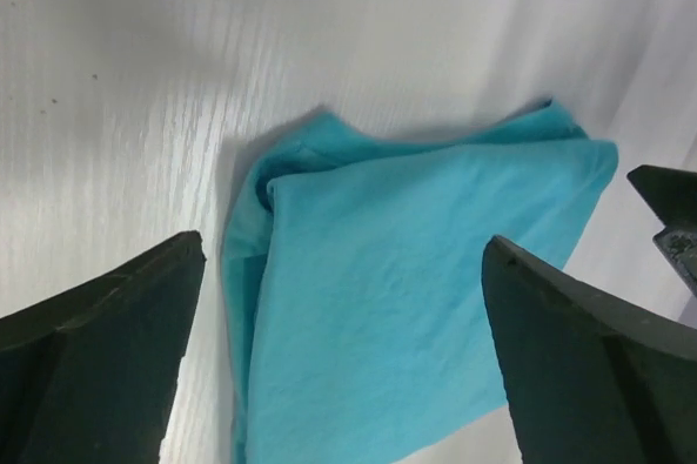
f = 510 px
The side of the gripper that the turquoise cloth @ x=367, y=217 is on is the right.
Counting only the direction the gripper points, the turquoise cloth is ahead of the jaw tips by 46 millimeters.
